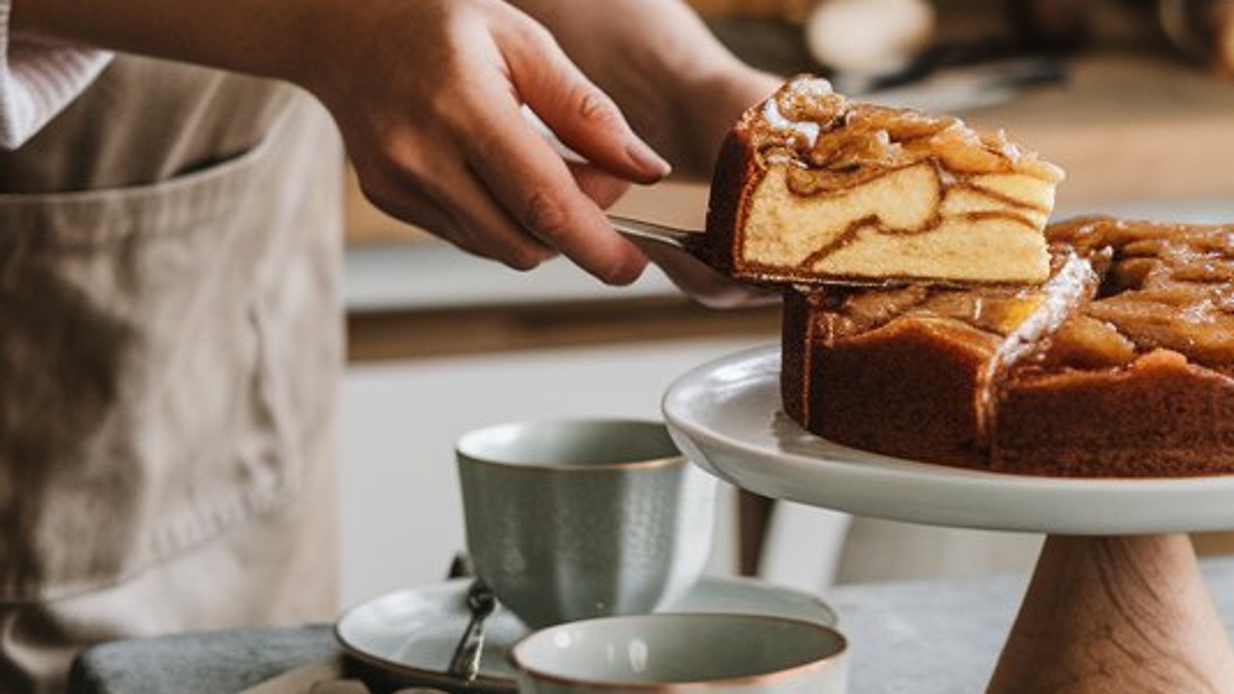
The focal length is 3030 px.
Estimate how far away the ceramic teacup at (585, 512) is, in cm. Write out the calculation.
Edge pixels: (462, 523), (714, 523)
Real size across the line of sight ≈ 10.0 cm
Size in pixels = 714 − 462 = 252 px
Depth = focal length × real size ÷ size in pixels = 3030 × 10.0 ÷ 252 = 120.2 cm
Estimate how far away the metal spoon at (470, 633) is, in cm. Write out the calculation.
Edge pixels: (484, 581), (461, 682)
Real size across the line of sight ≈ 4.2 cm
Size in pixels = √((484 − 461)² + (682 − 581)²) = 104 px
Depth = focal length × real size ÷ size in pixels = 3030 × 4.2 ÷ 104 = 122.4 cm
